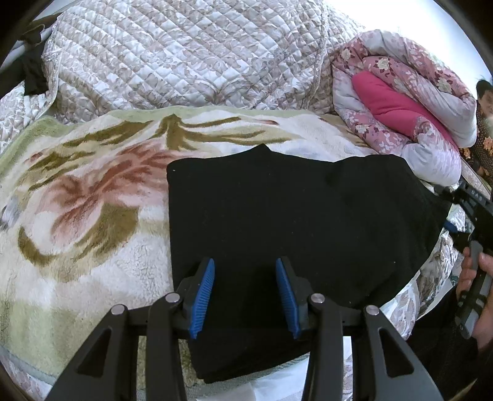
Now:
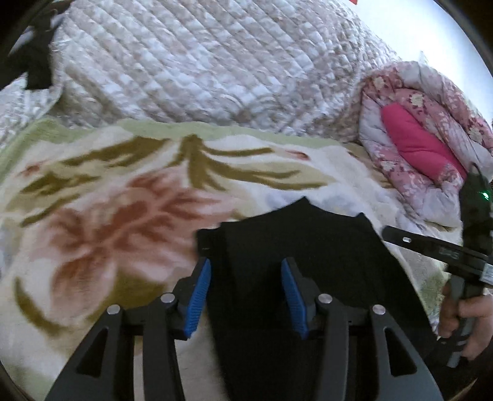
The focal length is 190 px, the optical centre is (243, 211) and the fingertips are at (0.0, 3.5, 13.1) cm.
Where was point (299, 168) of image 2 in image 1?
[265, 129]
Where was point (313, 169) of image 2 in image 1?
[279, 129]
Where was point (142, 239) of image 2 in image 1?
[125, 181]
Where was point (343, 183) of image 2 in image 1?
[311, 140]
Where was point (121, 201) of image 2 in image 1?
[111, 165]
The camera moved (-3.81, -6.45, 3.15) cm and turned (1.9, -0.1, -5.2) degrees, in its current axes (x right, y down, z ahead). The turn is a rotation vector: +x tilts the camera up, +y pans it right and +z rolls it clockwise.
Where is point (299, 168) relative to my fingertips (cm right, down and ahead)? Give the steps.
Match in image 1: (265, 129)
Lens distortion: too large to triangulate
Depth: about 28.9 cm
Right of the camera: about 9.0 cm
Down from the camera: about -6.9 cm
Offset = (right, down, depth) - fingertips = (9.0, -6.9, 28.9) - (0.0, 3.5, 13.1) = (9.0, -10.4, 15.8) cm
Is that point where the fingertips would close? no
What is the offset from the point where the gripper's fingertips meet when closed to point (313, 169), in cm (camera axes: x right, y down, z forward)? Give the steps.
Match in image 1: (279, 129)
Lens distortion: too large to triangulate
Depth: about 29.8 cm
Right of the camera: about 11.7 cm
Down from the camera: about -7.1 cm
Offset = (right, down, depth) - fingertips = (11.7, -7.1, 29.8) - (0.0, 3.5, 13.1) = (11.7, -10.6, 16.7) cm
Is that point where the fingertips would close? no
